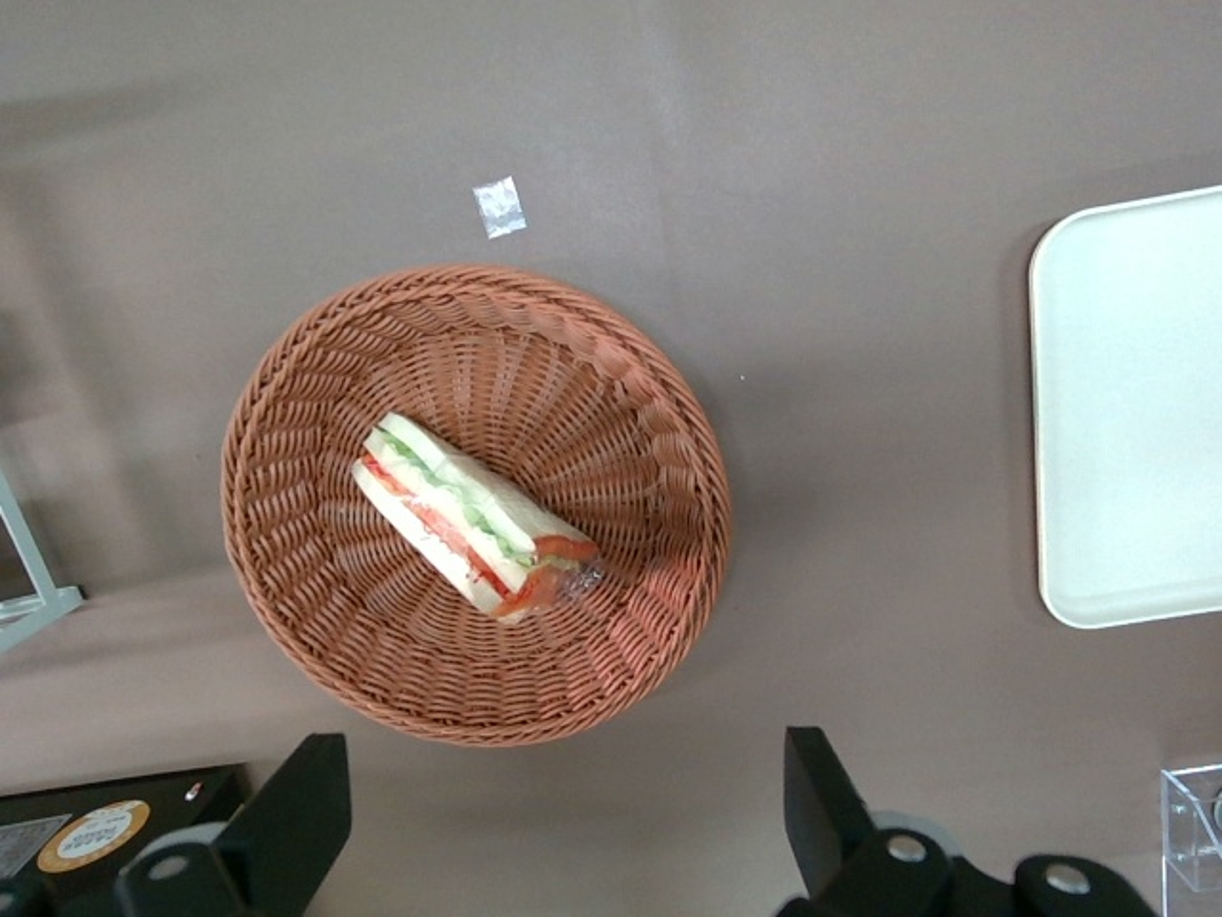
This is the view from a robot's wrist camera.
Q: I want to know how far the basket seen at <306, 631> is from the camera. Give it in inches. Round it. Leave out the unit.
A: 18
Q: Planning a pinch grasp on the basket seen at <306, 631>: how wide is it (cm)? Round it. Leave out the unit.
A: 30
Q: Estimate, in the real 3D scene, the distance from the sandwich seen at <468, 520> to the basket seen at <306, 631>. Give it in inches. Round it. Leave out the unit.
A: 6
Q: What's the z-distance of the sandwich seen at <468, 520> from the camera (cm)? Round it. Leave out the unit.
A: 38
